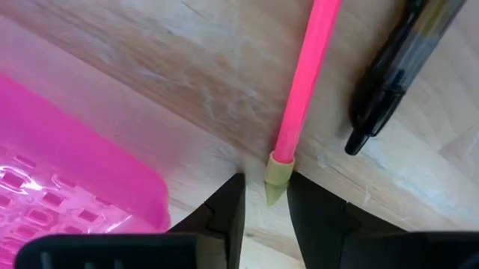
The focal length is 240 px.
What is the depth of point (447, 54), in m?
0.069
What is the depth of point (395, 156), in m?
0.090
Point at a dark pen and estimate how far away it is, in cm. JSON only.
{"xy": [386, 81], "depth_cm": 6.8}
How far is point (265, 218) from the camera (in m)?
0.109
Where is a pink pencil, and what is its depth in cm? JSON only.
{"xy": [325, 11], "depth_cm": 6.2}
